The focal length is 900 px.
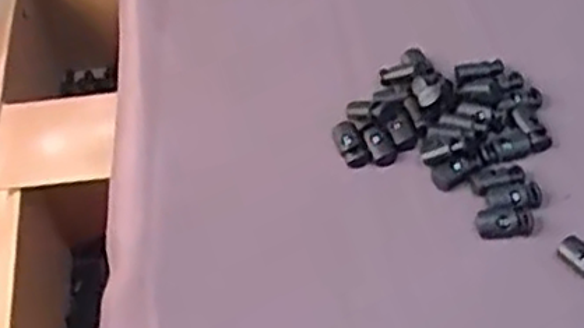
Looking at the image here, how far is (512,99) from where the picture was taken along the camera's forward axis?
1.271 feet

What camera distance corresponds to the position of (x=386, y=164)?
0.378 meters

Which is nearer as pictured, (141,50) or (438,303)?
(438,303)

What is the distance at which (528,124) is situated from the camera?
0.382 metres

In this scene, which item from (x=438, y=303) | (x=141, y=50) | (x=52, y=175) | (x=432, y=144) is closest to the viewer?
(x=438, y=303)

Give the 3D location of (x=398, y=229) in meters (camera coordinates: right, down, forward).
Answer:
(0.042, 0.026, 0.359)

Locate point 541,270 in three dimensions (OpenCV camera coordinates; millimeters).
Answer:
(94, 40, 342)

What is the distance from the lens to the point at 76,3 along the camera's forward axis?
3.534ft

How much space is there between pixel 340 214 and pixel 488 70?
97 mm

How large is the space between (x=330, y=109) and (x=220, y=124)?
0.050 m

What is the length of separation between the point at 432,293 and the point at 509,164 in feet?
0.214

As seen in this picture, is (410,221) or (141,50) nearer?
(410,221)

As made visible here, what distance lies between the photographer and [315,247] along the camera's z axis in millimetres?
354

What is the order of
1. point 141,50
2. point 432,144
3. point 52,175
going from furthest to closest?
point 52,175 > point 141,50 > point 432,144

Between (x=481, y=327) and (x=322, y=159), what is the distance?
0.094 m

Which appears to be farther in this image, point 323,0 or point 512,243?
point 323,0

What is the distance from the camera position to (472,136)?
1.230 ft

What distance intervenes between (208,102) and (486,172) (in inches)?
5.10

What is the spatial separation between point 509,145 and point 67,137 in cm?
58.2

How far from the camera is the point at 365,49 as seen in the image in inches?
16.29

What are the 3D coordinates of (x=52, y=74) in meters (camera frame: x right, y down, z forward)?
(-0.305, -0.114, 1.138)

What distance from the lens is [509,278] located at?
1.124 ft

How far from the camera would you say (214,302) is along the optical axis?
339mm
